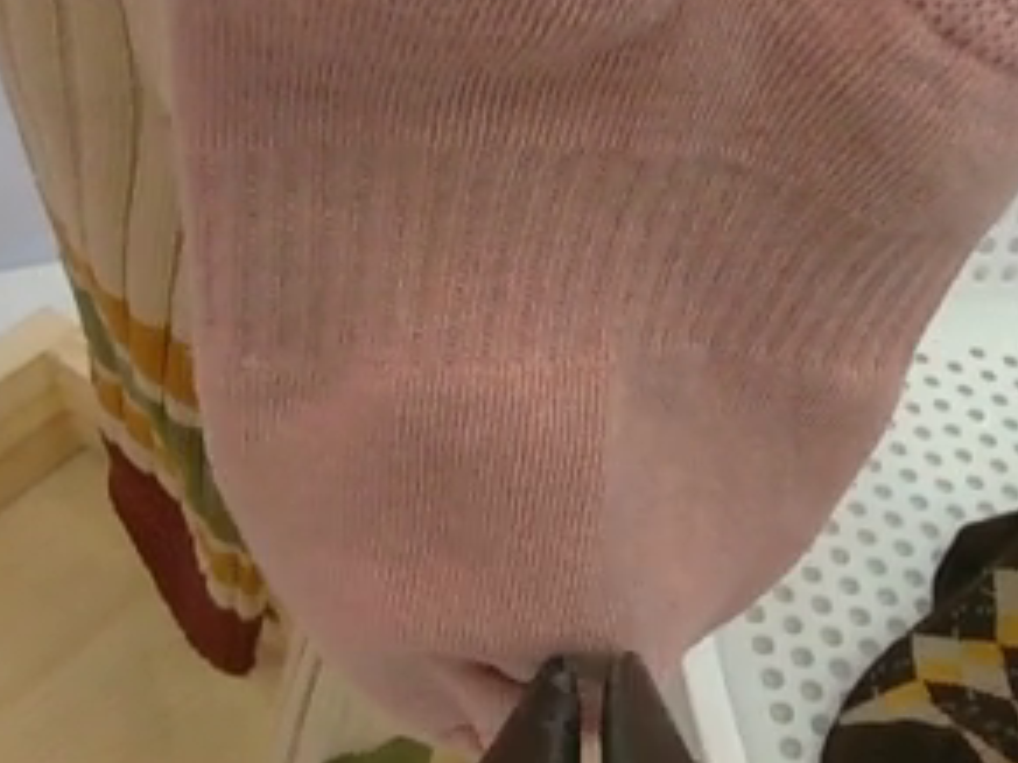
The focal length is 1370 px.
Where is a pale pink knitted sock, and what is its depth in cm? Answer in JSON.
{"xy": [634, 22], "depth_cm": 11.1}
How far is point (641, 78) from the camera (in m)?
0.12
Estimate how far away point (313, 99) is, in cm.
11.5
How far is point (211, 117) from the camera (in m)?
0.12
